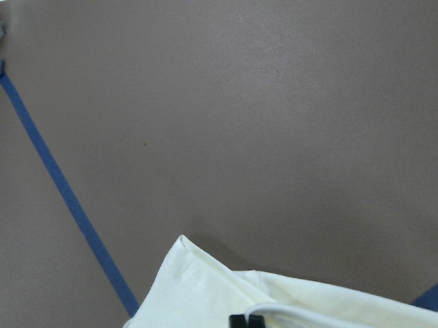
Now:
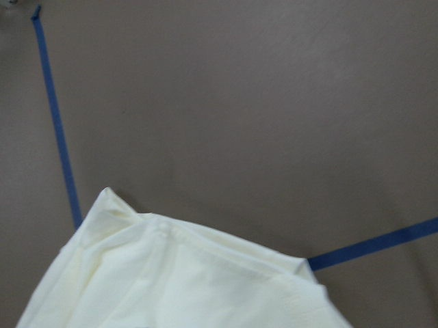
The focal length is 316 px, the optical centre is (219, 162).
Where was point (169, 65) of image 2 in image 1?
[184, 69]
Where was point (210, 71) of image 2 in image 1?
[240, 57]
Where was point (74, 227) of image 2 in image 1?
[127, 314]
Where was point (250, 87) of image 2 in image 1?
[300, 57]
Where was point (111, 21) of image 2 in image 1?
[96, 46]
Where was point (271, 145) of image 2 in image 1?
[359, 115]
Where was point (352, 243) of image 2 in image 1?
out of view
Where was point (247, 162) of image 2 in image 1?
[335, 148]
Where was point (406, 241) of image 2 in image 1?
out of view
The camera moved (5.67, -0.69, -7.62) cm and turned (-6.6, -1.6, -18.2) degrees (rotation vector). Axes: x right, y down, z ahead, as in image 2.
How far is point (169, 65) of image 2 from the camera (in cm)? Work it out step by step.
Same point in image 1: (184, 69)
Lens distortion: small
Corrected for the turn = (184, 69) rotated by (6.6, 1.6, 18.2) degrees = (229, 23)
Shift in x = 229 - 169 = 60 px
Pixels from centre = 229 - 219 = 10 px
Depth = (focal length × move right - pixels from centre × move ahead) / shift = (316 × 5.67 - 10 × (-7.62)) / 60 = (1791.72 - (-76.2)) / 60 = 1867.92 / 60 = 31.1 cm
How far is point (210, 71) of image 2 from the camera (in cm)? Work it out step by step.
Same point in image 1: (240, 57)
Lens distortion: small
Corrected for the turn = (240, 57) rotated by (6.6, 1.6, 18.2) degrees = (289, 29)
Shift in x = 289 - 210 = 79 px
Pixels from centre = 289 - 219 = 70 px
Depth = (focal length × move right - pixels from centre × move ahead) / shift = (316 × 5.67 - 70 × (-7.62)) / 79 = (1791.72 - (-533.4)) / 79 = 2325.12 / 79 = 29.4 cm
